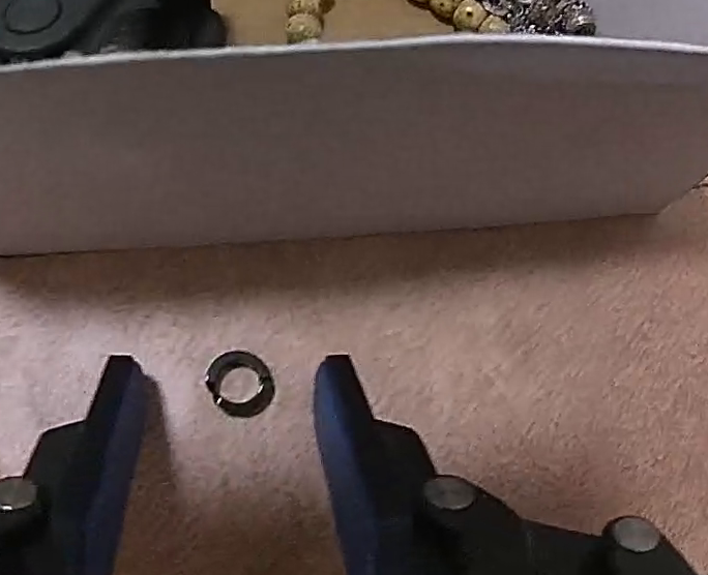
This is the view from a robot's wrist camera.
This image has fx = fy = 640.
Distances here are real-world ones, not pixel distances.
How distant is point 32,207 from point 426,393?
4 in
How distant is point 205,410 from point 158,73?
3 in
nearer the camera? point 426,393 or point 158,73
point 158,73
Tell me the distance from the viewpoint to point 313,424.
5 in
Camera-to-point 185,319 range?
5 in
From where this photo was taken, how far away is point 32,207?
4 in
